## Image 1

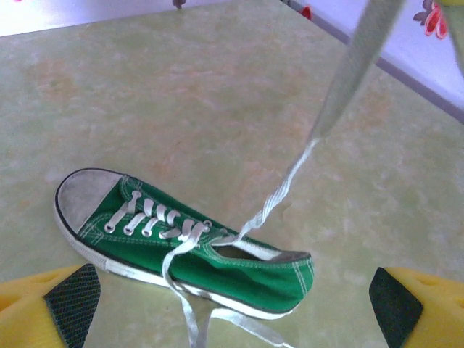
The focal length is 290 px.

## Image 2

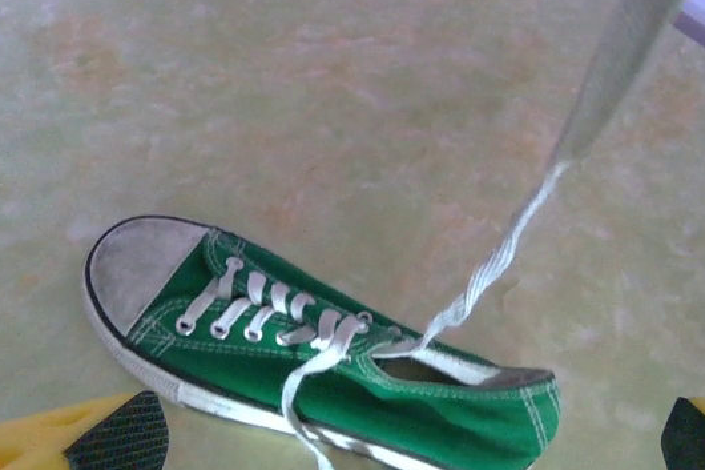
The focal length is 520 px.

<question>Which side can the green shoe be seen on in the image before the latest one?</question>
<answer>left</answer>
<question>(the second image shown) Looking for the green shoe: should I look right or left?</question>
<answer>left</answer>
